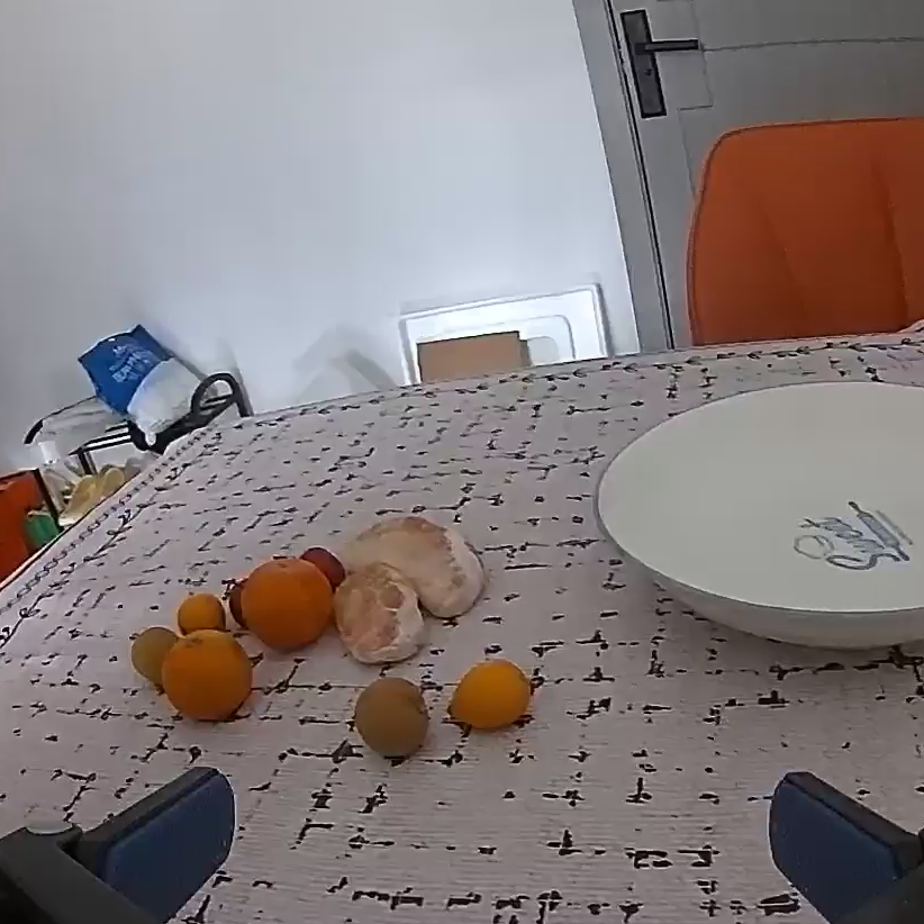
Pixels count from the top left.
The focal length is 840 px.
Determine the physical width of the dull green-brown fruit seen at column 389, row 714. It's about 1.0 inches across.
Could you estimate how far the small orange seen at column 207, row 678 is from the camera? Its depth is about 12.7 inches.
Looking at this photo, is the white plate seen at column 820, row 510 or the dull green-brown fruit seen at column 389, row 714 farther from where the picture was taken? The white plate sits farther back.
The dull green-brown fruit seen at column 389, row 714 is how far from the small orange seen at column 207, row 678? ~3.5 inches
